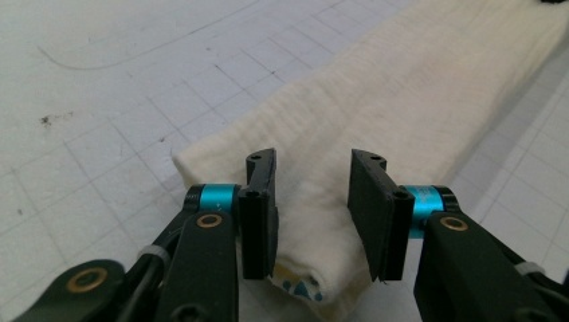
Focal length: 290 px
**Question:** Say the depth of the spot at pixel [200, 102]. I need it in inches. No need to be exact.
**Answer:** 6 in or so.

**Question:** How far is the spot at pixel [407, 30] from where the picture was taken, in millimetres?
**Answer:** 184 mm, roughly.

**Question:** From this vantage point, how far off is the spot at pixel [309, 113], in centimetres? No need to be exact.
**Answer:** 13 cm, roughly.

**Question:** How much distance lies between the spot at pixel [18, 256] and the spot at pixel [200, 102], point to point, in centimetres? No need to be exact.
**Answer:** I get 9 cm.

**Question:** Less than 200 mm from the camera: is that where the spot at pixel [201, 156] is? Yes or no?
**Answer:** yes

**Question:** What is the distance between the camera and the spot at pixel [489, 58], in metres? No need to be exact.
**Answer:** Somewhere near 0.18 m.

